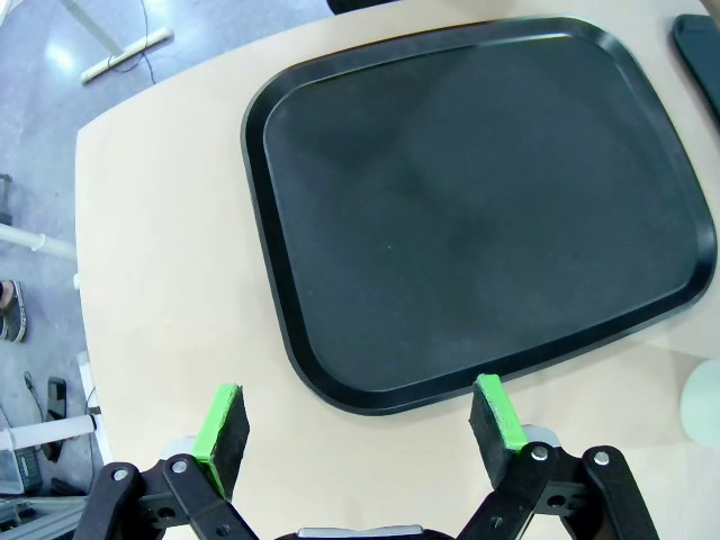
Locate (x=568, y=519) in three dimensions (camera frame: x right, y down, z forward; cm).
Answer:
(5.7, 6.6, 8.7)

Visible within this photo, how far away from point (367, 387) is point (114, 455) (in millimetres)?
223

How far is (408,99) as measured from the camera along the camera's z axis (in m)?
0.288

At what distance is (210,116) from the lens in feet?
1.014

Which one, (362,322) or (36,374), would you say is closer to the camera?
(362,322)

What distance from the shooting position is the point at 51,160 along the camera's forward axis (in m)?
1.348

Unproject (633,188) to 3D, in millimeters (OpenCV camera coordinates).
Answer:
(211, -68, 259)

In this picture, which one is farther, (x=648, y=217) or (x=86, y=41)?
(x=86, y=41)

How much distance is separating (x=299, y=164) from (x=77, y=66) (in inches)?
77.86

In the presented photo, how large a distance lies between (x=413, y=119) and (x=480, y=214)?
87 mm

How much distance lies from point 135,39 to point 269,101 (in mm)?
1724

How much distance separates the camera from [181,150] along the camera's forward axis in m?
0.307

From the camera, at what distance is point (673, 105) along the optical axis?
269 millimetres

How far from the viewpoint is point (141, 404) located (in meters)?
0.277

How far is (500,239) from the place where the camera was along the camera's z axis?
265 millimetres

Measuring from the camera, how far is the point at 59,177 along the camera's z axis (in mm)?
1325

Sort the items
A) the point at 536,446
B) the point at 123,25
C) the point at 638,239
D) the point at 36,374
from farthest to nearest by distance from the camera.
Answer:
1. the point at 123,25
2. the point at 36,374
3. the point at 638,239
4. the point at 536,446

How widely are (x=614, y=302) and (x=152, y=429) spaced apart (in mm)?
357

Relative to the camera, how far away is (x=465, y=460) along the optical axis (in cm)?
24.8

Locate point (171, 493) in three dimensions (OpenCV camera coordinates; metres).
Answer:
(-0.047, 0.054, 0.084)

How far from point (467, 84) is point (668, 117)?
180 mm

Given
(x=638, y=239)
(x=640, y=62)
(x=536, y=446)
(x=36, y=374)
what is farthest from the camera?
(x=36, y=374)
